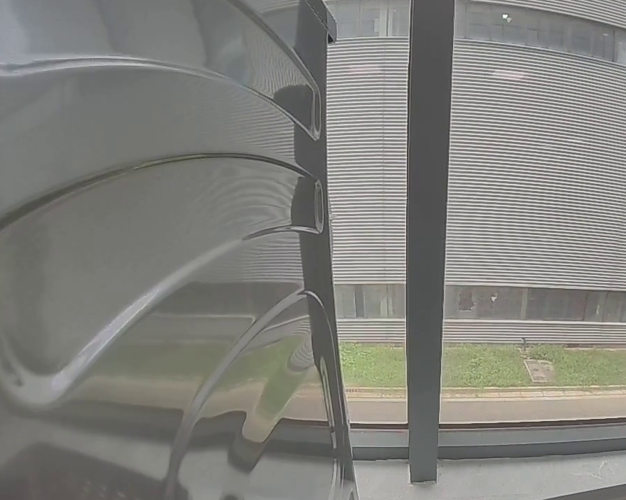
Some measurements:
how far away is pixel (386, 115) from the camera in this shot 69.9 centimetres.
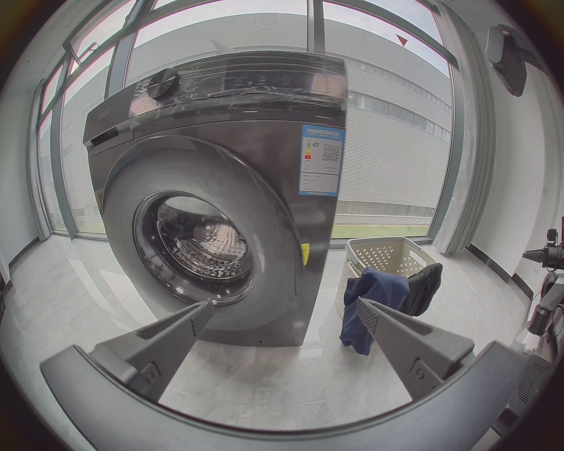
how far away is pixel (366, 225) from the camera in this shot 120.5 centimetres.
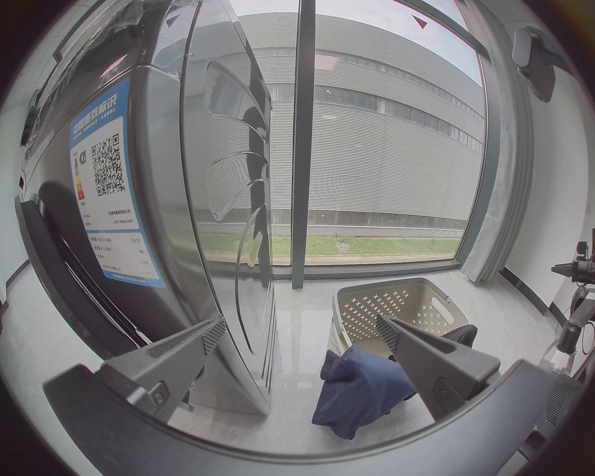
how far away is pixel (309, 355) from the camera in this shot 55.3 centimetres.
